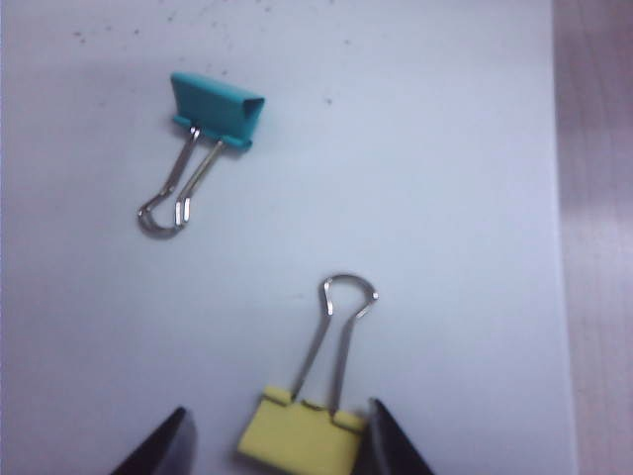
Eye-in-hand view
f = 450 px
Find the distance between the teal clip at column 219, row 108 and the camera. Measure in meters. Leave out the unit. 0.123
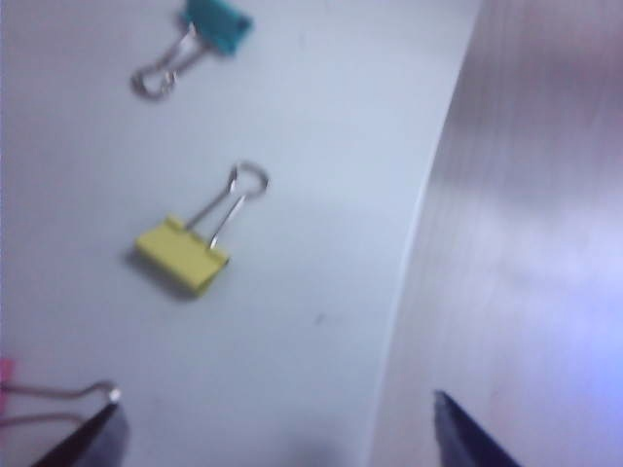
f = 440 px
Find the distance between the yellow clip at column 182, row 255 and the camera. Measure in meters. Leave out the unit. 0.139
